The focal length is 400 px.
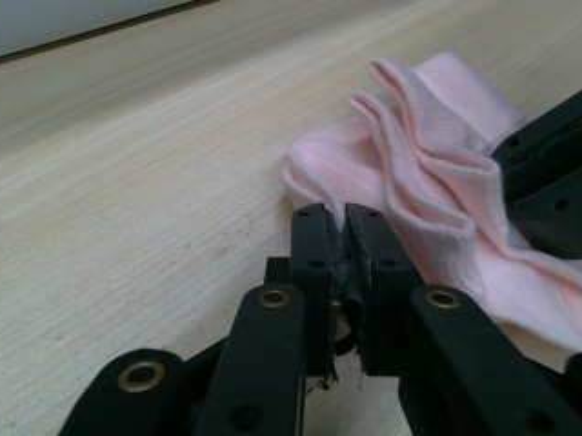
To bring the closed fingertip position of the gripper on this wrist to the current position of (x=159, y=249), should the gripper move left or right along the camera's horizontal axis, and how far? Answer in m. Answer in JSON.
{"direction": "left", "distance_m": 0.050}

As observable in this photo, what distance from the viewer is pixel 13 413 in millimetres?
90

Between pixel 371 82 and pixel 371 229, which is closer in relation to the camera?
pixel 371 229

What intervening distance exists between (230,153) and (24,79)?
0.080 metres

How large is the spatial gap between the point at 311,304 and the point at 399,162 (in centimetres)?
5.2

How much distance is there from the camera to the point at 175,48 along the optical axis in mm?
162

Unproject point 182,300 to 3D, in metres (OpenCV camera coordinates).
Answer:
(-0.029, 0.022, 0.108)

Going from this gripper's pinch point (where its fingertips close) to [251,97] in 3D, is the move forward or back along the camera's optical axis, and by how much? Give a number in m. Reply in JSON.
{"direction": "forward", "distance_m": 0.039}

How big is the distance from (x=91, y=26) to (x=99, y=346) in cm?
12.3

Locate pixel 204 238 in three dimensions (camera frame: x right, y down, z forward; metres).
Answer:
(-0.026, 0.006, 0.118)

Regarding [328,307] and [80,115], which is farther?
[80,115]

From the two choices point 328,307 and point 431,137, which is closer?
point 328,307

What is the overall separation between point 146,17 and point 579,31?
0.222m

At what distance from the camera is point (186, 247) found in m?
0.116

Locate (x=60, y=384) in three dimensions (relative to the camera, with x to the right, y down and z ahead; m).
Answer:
(-0.054, 0.039, 0.094)

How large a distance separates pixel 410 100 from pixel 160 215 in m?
0.081

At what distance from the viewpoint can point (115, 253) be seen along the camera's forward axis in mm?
113

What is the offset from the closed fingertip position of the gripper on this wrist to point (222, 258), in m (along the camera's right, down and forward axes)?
(-0.032, 0.004, 0.002)

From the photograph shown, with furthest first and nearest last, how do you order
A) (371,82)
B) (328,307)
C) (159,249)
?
(371,82), (159,249), (328,307)

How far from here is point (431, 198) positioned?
3.81 inches

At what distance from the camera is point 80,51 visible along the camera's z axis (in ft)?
0.506

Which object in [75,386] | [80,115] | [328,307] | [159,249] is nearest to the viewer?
[328,307]

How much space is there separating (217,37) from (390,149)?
10.4 centimetres

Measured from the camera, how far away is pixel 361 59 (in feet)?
0.566

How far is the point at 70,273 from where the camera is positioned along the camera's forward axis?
10.8 cm

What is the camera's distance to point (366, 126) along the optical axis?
11.7 cm

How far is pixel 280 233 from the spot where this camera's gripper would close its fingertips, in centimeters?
1.8
